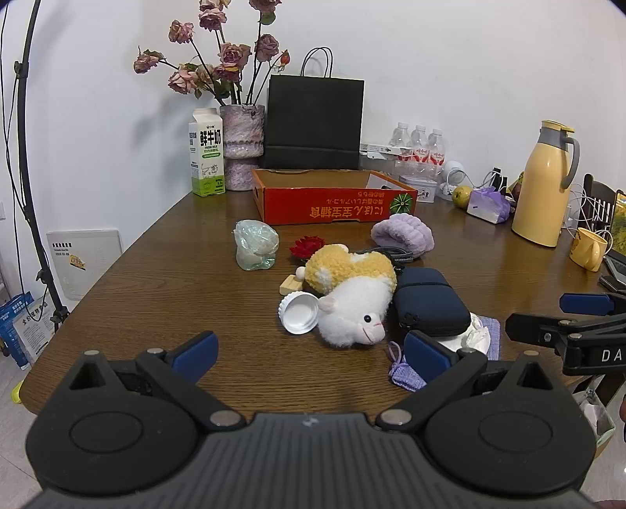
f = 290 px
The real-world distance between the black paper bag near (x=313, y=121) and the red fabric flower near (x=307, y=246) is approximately 465 millimetres.
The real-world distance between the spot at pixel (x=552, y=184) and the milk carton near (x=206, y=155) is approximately 857 millimetres.
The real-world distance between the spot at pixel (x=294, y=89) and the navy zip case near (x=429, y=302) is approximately 650 millimetres.
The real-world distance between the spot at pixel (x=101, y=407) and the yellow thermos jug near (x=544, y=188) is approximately 786 millimetres.
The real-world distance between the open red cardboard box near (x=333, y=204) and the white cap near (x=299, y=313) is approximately 317 millimetres.
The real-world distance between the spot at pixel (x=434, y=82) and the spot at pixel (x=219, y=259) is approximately 853 millimetres.
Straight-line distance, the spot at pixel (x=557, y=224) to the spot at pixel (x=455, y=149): 456 millimetres.
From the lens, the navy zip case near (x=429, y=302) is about 262 millimetres away.
